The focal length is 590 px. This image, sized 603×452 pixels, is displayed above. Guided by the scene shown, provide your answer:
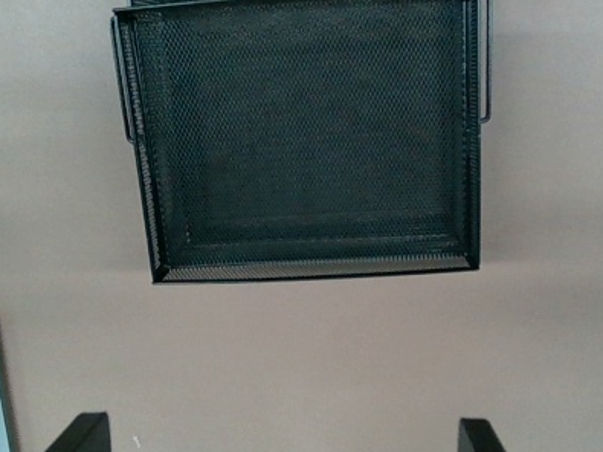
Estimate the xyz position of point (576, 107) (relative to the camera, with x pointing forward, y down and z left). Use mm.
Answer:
(537, -111, -257)

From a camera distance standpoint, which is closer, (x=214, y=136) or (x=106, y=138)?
(x=214, y=136)

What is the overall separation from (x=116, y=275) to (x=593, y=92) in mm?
501

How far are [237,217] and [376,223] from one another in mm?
128

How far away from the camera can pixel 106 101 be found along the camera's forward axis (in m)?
0.57

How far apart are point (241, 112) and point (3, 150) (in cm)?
27.6

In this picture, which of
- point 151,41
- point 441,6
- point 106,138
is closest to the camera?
point 441,6

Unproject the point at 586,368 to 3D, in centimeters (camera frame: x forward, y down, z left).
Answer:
(60.2, 14.9, -29.8)

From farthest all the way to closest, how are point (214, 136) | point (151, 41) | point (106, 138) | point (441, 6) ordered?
point (106, 138) > point (214, 136) > point (151, 41) > point (441, 6)

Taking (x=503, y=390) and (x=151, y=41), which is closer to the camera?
(x=151, y=41)

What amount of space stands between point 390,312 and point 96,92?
36.1 centimetres

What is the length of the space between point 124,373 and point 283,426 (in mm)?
181

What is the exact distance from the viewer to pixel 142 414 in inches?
25.98

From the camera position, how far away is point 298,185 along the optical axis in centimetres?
52.4

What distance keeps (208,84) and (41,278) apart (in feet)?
1.01

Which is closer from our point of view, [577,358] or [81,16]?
[81,16]

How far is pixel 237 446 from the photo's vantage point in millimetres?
661

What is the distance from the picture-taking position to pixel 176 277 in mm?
474

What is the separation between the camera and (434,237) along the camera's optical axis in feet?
1.68

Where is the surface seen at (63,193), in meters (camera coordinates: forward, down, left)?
(0.601, -0.033, 0.238)

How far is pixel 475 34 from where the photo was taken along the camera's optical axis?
1.325 feet

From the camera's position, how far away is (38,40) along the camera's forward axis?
564mm

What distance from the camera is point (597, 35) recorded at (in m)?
0.52
